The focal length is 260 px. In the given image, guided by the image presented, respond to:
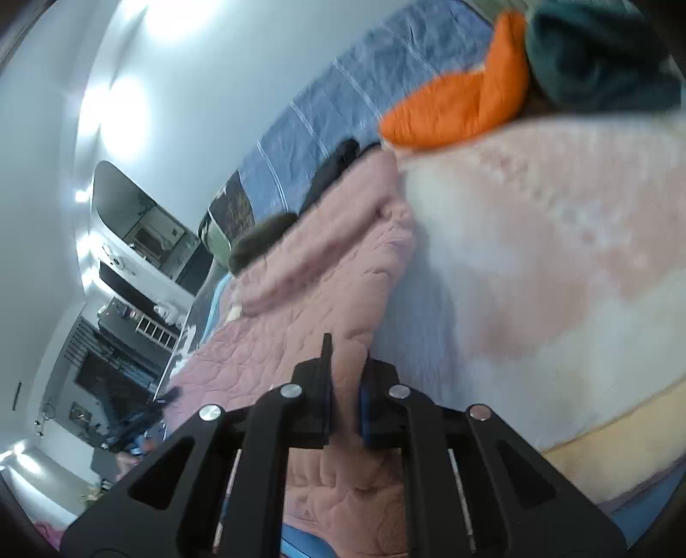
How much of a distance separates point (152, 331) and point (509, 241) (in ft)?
15.765

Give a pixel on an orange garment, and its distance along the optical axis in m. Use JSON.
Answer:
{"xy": [463, 107], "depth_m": 0.360}

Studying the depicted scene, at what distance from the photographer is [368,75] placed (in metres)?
0.939

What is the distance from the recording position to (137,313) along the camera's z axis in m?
3.339

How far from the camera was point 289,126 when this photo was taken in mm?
1215

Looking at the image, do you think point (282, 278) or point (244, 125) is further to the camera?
point (244, 125)

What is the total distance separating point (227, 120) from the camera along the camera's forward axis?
1.342m

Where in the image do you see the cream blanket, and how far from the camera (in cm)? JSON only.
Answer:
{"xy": [536, 258], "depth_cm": 15.9}

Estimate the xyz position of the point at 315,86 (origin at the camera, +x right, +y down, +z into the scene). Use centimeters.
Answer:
(-13.2, -90.8, 107.1)

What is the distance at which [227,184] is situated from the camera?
154.6 centimetres

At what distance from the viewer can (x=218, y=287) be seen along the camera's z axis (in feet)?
3.813

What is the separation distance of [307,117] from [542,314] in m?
1.321

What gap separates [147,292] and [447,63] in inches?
168.42

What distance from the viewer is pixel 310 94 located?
1100mm

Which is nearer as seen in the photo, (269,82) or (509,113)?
(509,113)

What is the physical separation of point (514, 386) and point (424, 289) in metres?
0.128

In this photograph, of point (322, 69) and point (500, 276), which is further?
point (322, 69)

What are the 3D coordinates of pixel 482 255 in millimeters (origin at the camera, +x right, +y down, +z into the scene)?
(123, -11, 206)

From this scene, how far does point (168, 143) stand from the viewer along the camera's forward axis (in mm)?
1491
